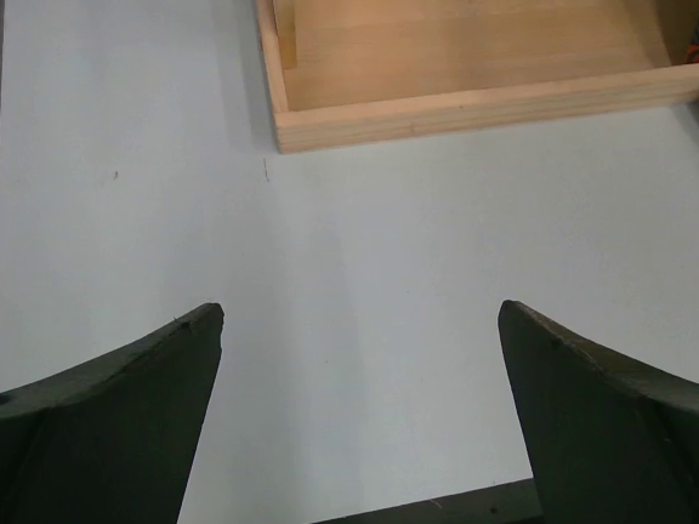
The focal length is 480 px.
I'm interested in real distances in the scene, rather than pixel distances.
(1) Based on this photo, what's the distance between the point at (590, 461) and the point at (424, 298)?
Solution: It comes to 0.349 m.
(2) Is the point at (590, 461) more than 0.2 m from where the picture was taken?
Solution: no
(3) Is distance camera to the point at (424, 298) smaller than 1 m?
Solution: yes
